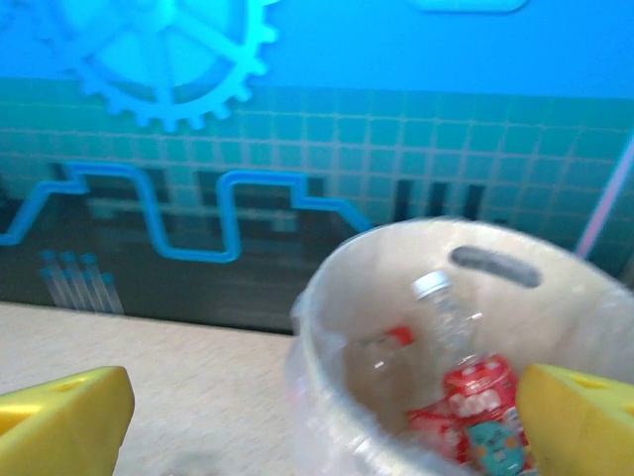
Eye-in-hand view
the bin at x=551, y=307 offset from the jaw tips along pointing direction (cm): 25.5
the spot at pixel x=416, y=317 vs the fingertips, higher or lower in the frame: higher
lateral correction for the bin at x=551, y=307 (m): right by 0.234
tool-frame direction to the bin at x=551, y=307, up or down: down
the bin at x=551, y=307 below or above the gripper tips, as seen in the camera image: above
